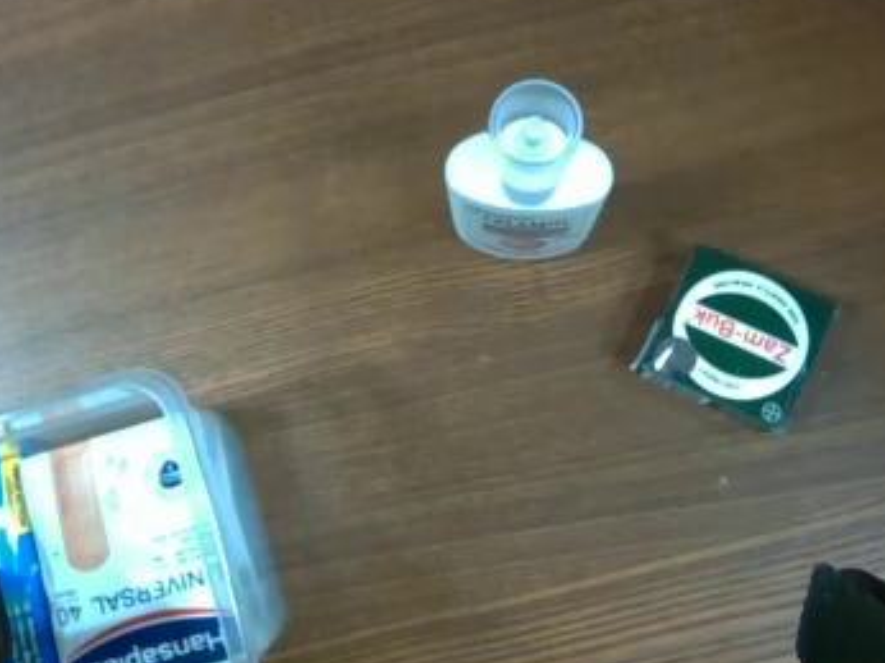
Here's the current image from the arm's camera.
* **end effector to the small white-capped bottle at x=525, y=172 axial:** 21.6 cm.
